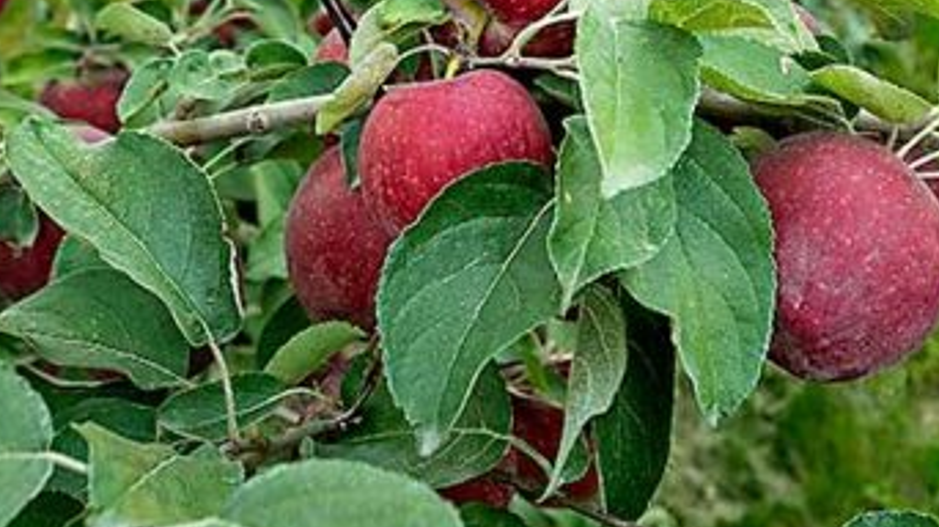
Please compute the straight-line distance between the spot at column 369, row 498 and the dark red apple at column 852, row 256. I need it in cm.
approximately 17 cm

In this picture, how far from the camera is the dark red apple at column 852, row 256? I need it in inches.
approximately 19 in

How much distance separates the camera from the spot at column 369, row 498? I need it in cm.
approximately 37 cm

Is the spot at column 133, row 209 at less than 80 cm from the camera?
yep

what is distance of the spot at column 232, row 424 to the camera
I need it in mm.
approximately 474 mm

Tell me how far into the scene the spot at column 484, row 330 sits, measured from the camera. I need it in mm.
approximately 452 mm

